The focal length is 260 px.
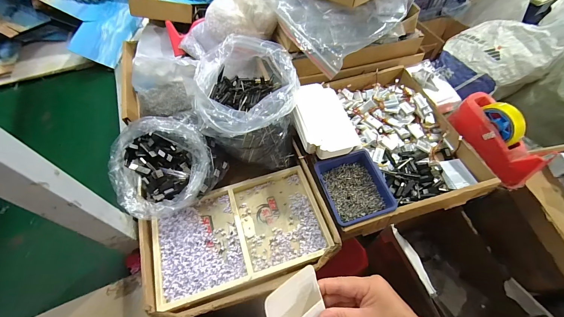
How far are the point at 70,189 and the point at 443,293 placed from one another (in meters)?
1.20

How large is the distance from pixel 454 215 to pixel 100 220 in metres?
1.23

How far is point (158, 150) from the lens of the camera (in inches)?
22.19

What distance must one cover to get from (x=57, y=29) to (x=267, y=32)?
2.496ft

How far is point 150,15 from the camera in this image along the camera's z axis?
0.76 m

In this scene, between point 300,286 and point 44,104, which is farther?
point 44,104

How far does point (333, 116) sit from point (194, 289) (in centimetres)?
41.2

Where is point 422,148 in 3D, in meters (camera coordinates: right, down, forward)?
(0.323, -0.024, 0.601)

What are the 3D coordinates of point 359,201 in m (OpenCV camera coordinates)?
(0.158, 0.087, 0.531)

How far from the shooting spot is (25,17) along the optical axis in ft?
2.66

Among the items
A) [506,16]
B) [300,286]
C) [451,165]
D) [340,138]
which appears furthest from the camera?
[506,16]

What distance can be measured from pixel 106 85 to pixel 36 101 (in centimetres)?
19.4

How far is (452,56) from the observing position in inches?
47.69

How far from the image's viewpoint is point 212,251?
1.644ft

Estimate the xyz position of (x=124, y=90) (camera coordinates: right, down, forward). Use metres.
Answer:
(-0.410, -0.177, 0.680)

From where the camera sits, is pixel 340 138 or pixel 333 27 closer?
pixel 340 138

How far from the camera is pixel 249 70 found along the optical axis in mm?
763

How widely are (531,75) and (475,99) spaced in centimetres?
93.4

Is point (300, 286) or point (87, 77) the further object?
point (87, 77)

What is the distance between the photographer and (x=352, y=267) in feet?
2.51

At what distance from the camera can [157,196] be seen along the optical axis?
0.52m

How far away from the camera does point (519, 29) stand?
43.04 inches

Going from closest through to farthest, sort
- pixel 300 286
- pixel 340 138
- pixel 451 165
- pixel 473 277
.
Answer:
pixel 300 286 < pixel 340 138 < pixel 451 165 < pixel 473 277
